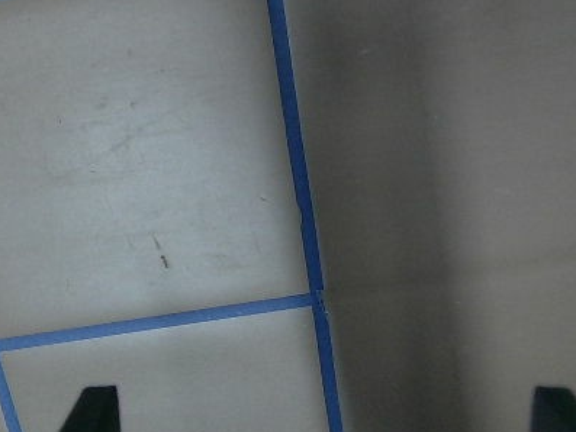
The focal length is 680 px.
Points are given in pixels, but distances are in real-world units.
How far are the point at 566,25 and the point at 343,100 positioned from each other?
0.151m

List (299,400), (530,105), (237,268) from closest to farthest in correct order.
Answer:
(530,105) < (237,268) < (299,400)

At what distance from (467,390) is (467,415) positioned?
22 mm

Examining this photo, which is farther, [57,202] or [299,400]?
[299,400]

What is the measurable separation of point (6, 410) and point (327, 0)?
1.279 feet

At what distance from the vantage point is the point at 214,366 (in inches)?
20.35

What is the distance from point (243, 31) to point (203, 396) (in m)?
0.276

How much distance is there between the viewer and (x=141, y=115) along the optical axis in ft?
1.480

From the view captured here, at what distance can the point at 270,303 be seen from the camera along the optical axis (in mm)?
501

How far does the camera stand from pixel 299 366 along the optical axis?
20.43 inches

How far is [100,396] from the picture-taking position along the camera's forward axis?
12.7 centimetres

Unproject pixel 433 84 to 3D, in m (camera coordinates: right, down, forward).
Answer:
(0.096, -0.087, 0.451)

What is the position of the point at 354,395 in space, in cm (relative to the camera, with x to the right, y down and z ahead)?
(5.1, 13.7, 52.9)

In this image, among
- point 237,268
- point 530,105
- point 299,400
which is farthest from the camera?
point 299,400

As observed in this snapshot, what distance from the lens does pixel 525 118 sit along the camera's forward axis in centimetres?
46.1

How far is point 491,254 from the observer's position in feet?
1.619

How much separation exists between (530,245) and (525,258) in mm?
10

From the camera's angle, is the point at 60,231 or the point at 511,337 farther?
the point at 511,337

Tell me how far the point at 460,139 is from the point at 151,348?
0.888 feet

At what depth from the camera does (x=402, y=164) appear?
1.539ft

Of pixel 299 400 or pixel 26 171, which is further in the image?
pixel 299 400

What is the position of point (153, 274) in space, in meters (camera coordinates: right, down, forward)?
(-0.098, 0.042, 0.490)

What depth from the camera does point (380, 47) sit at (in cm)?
44.2
